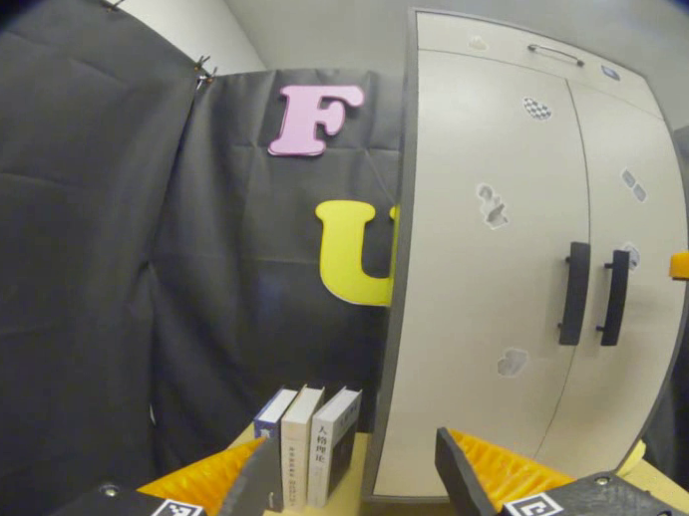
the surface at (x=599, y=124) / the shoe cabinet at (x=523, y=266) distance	33.3 centimetres
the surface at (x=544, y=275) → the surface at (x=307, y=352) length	68.5 centimetres
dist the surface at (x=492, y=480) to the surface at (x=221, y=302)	88.1 centimetres
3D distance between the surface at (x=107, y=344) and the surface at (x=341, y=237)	72.5 centimetres
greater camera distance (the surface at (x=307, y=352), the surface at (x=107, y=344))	the surface at (x=307, y=352)
